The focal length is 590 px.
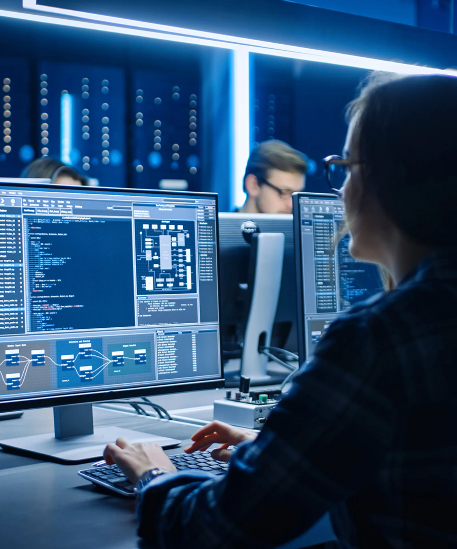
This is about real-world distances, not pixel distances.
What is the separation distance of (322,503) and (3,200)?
0.77 metres

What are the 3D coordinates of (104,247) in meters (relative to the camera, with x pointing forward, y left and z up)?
(1.12, 0.23, 0.05)

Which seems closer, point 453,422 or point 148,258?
point 453,422

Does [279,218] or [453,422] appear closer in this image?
[453,422]

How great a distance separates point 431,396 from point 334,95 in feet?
15.2

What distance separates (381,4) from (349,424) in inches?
151

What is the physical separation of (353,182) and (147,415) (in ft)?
3.00

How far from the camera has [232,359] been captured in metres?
1.93

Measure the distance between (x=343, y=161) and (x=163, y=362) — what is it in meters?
0.59

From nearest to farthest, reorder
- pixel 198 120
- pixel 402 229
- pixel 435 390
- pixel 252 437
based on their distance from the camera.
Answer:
pixel 435 390 → pixel 402 229 → pixel 252 437 → pixel 198 120

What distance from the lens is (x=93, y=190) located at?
1.12 metres

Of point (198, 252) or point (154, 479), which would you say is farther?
point (198, 252)

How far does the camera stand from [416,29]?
187cm

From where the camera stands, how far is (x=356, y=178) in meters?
0.70

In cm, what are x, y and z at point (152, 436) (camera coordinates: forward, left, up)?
(118, 15, -32)

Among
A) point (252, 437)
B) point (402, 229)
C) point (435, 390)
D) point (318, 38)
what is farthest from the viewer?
point (318, 38)

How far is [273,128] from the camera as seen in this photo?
15.3ft

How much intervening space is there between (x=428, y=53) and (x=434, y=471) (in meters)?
1.72

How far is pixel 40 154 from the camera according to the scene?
4129 millimetres

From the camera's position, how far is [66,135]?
4.22 meters

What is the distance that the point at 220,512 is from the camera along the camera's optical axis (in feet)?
1.83

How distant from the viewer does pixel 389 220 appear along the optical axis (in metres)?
0.65

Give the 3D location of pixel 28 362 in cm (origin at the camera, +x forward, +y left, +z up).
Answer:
(104, 35, -15)
